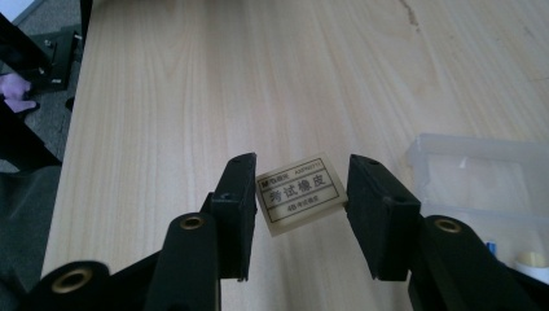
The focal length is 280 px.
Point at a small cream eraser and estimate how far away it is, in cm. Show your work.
Location: (299, 191)
Opposite edges: (262, 207), (338, 178)
Apparent span = sqrt((338 - 262)^2 + (207 - 178)^2) = 81 px
Actual span ≈ 2.6 cm
Depth = focal length * actual span / apparent span = 280 * 2.6 / 81 = 9.0 cm
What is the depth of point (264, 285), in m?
0.146
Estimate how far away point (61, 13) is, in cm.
121.7
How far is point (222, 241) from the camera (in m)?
0.071
